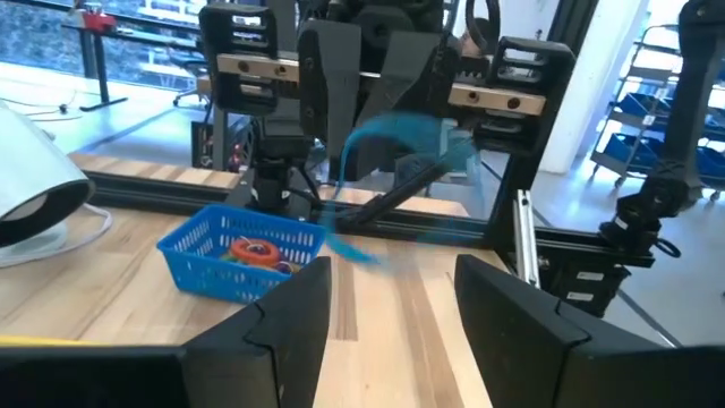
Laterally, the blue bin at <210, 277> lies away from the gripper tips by 0.17 m left.
